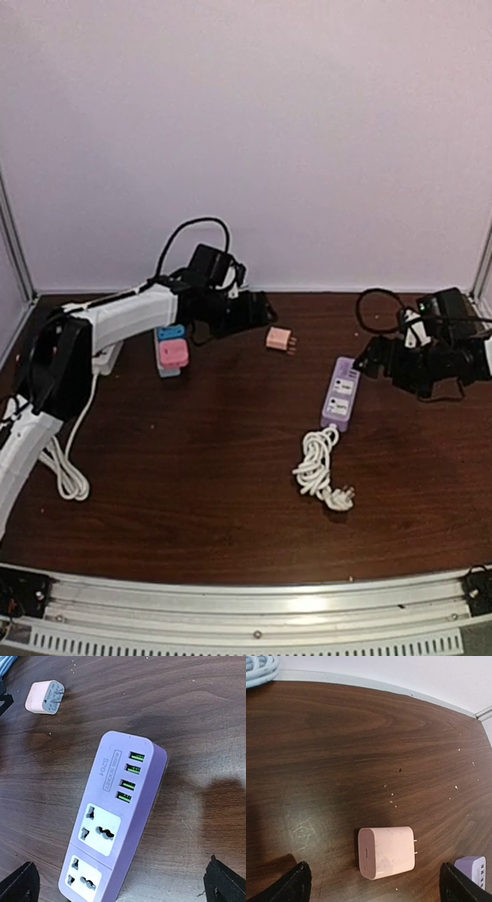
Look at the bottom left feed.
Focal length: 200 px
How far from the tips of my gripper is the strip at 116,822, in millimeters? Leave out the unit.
57
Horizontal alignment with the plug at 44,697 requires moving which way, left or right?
left
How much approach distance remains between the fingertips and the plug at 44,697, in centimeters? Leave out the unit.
18.1
